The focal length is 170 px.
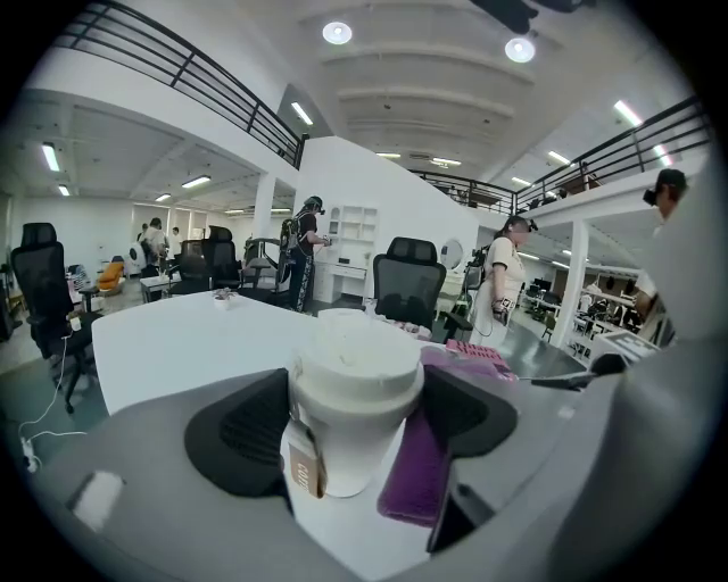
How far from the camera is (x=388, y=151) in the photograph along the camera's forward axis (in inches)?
249.36

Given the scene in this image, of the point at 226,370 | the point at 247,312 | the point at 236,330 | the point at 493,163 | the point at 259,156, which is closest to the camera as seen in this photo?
the point at 226,370

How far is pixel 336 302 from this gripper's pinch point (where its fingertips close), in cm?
320.2

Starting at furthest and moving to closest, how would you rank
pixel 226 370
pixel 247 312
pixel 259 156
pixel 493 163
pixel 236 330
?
pixel 493 163 → pixel 259 156 → pixel 247 312 → pixel 236 330 → pixel 226 370

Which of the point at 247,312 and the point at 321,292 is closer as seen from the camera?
the point at 247,312

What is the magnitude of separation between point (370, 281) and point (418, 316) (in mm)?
2234

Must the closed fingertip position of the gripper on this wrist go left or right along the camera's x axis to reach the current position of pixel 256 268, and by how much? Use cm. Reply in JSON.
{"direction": "left", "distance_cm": 120.7}

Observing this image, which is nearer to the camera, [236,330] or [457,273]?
[236,330]

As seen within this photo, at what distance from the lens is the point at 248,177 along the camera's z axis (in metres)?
3.26

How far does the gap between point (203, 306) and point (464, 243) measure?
149.95 inches

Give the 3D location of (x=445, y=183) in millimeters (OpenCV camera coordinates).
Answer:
(2671, -3273, 4506)

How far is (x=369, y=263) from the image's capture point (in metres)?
3.33

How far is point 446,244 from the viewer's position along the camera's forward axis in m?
3.09

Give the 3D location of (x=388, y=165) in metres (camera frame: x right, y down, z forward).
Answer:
(0.594, -2.516, 3.023)

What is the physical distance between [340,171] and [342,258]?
6.223 feet

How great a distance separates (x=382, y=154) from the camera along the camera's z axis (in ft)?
20.94

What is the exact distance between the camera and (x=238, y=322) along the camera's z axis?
477mm

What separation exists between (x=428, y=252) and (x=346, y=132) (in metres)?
6.92

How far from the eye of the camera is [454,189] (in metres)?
4.36

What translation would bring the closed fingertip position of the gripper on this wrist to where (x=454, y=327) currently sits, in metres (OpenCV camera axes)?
(0.536, 0.172, 0.784)

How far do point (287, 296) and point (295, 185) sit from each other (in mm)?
2655

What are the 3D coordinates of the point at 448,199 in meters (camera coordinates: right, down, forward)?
(1.778, -1.779, 2.958)

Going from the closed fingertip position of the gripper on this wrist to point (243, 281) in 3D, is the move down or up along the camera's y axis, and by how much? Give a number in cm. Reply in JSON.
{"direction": "up", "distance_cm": 15.5}

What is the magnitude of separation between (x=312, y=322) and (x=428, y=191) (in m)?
3.51

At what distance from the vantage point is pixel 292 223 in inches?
82.29

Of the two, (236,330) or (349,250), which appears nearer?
(236,330)

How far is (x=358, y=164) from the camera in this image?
122.44 inches
